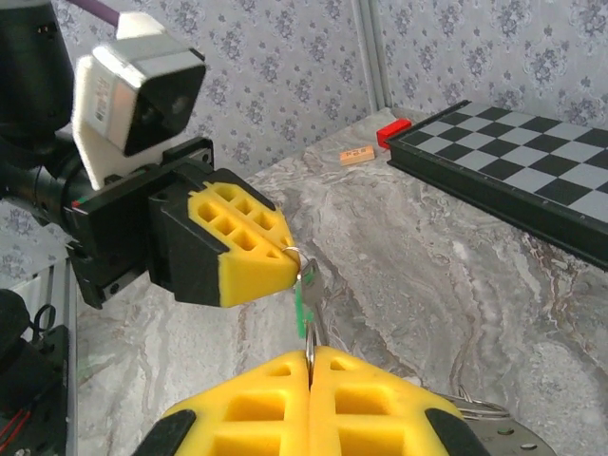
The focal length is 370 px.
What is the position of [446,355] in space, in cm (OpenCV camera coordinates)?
(12.7, 11.5, 33.3)

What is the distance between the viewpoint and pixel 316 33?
2.462 ft

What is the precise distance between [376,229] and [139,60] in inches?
15.75

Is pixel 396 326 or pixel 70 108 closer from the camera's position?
pixel 70 108

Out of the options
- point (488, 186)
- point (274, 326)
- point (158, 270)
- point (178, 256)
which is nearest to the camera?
point (178, 256)

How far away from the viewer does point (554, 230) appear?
39.1cm

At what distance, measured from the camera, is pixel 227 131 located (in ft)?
2.432

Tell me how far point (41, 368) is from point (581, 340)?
1.791 feet

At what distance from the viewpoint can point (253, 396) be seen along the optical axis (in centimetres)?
7.1

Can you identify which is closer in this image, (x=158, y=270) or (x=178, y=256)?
(x=178, y=256)

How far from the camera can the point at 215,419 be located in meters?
0.062

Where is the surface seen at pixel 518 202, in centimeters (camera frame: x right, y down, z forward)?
(24.1, -2.9, 41.7)

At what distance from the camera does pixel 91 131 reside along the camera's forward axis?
164 mm

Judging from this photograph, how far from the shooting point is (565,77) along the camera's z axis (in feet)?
1.693

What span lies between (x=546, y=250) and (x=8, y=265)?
818mm

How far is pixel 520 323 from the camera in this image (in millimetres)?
337

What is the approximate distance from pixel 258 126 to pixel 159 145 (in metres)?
0.588
